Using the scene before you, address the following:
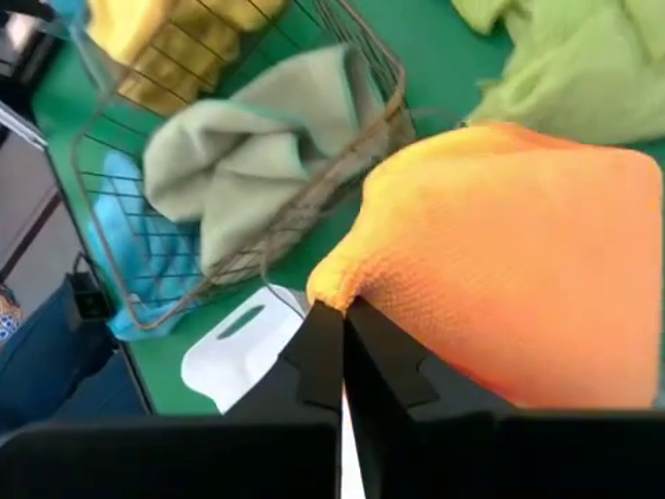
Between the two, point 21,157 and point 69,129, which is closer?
point 69,129

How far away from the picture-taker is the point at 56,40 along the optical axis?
68.7 centimetres

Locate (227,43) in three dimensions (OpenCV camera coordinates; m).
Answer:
(-0.109, -0.213, 0.455)

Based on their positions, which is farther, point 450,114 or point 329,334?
point 450,114

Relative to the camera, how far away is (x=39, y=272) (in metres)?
2.349

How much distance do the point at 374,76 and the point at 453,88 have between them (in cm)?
7.3

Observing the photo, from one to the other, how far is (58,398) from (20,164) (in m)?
2.439

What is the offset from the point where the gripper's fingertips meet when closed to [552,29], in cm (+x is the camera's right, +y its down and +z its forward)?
(14.1, -16.1, 19.2)

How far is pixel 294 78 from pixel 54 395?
2.451ft

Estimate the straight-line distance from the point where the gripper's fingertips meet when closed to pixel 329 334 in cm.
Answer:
2.6

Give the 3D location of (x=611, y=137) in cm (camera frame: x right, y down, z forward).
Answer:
(17.9, -7.2, 30.6)

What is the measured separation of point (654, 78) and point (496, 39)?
12.4 centimetres

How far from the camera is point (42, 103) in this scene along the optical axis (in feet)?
2.314

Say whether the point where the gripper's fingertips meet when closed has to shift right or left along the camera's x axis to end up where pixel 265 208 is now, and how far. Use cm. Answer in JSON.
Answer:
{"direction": "left", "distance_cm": 6.0}

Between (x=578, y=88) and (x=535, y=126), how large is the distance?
0.032 m

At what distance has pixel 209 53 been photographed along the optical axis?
1.474 feet

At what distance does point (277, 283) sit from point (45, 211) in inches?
98.60

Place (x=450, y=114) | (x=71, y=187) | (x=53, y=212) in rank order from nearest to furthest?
(x=450, y=114), (x=71, y=187), (x=53, y=212)

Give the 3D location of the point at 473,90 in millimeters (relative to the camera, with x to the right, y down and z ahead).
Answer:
(113, -129, 377)

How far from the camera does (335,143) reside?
15.67 inches

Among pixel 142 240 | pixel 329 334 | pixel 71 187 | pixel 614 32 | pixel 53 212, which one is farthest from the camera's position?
pixel 53 212

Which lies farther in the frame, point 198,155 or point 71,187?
point 71,187

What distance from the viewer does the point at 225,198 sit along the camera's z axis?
412mm

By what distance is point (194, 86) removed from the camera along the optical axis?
1.566ft

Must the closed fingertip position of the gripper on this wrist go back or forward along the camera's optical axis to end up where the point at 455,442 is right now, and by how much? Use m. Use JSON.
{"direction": "back", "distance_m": 0.061}

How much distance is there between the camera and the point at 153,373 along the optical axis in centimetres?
51.9

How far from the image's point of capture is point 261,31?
0.478m
